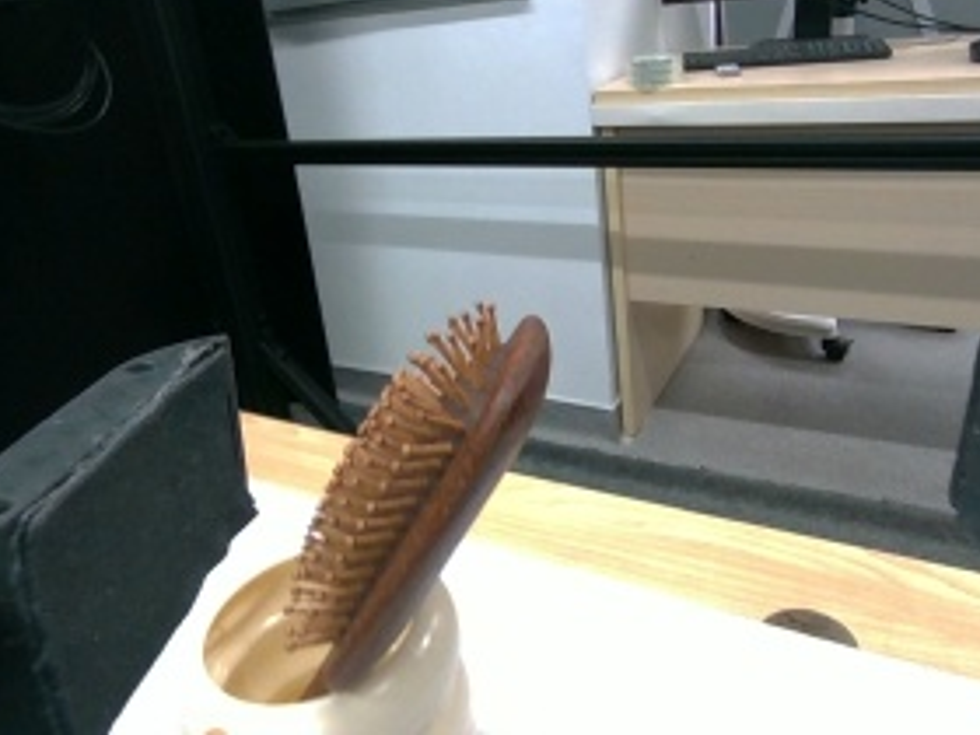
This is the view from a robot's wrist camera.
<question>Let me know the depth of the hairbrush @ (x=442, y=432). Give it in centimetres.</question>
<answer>Approx. 20.6cm.</answer>
